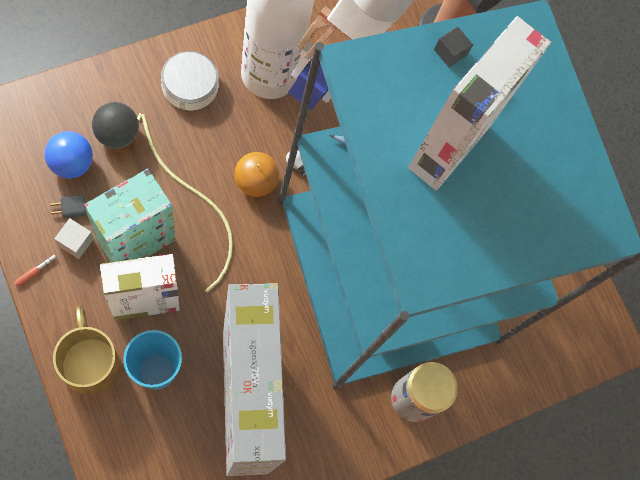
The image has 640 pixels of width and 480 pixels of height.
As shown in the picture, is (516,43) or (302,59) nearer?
(516,43)

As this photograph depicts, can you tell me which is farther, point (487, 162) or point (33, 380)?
point (33, 380)

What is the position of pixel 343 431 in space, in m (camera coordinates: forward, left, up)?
(1.319, -0.033, -0.266)

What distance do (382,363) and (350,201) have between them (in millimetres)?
291

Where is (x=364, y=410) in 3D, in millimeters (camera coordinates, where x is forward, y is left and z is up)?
(1330, -62, -239)

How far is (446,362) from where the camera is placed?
1.364 metres

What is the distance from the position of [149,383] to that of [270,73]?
18.54 inches

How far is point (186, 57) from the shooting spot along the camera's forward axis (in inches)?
55.67

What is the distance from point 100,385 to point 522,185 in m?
0.629

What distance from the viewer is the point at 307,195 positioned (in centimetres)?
139.3

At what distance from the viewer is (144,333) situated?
1.220m

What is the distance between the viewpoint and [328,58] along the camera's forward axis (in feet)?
3.103

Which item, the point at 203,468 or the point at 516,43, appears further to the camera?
the point at 203,468

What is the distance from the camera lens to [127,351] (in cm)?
121.2

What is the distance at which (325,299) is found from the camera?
1.351 m

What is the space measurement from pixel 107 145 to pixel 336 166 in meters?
0.385

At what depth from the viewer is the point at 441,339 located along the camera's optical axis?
135.5 cm
